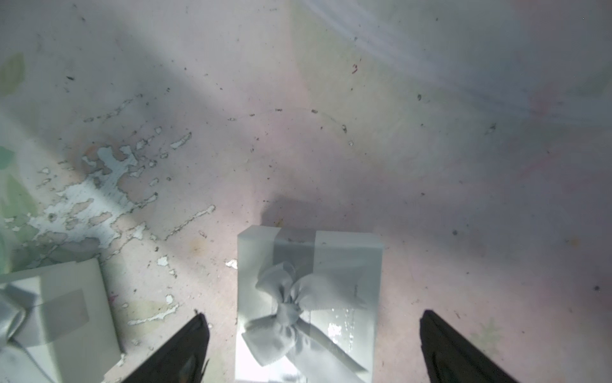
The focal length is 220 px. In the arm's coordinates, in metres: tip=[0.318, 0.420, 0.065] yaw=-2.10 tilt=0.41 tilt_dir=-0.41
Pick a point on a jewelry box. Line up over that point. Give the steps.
Jewelry box: at (308, 252)
Going straight down, the gripper lands at: (311, 310)
Error right in the picture ≈ -0.002 m
Error up in the picture ≈ 0.025 m
Picture right, in the arm's axes = (cos(yaw), sin(yaw)) = (cos(-2.10), sin(-2.10)) = (-0.505, -0.863)
Picture up, in the arm's axes = (-sin(yaw), cos(yaw)) = (0.863, -0.505)
Move = error right · picture right + error up · picture up = -0.002 · (-0.505, -0.863) + 0.025 · (0.863, -0.505) = (0.023, -0.011) m
Goal = tip + move = (0.318, 0.420) + (0.023, -0.011) = (0.341, 0.409) m
Length of the move = √(0.023² + (-0.011)²) = 0.025 m
Lined up before the move (within 0.02 m)? 0.025 ≥ 0.02, so no
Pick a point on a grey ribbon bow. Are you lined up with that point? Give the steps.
Grey ribbon bow: at (285, 308)
Going straight down, the gripper lands at: (311, 310)
Error right in the picture ≈ -0.011 m
Error up in the picture ≈ 0.001 m
Picture right, in the arm's axes = (cos(yaw), sin(yaw)) = (cos(-2.10), sin(-2.10)) = (-0.505, -0.863)
Picture up, in the arm's axes = (-sin(yaw), cos(yaw)) = (0.863, -0.505)
Move = error right · picture right + error up · picture up = -0.011 · (-0.505, -0.863) + 0.001 · (0.863, -0.505) = (0.006, 0.009) m
Goal = tip + move = (0.318, 0.420) + (0.006, 0.009) = (0.324, 0.429) m
Length of the move = √(0.006² + 0.009²) = 0.011 m
Lined up (within 0.02 m)? 0.011 < 0.02, so yes
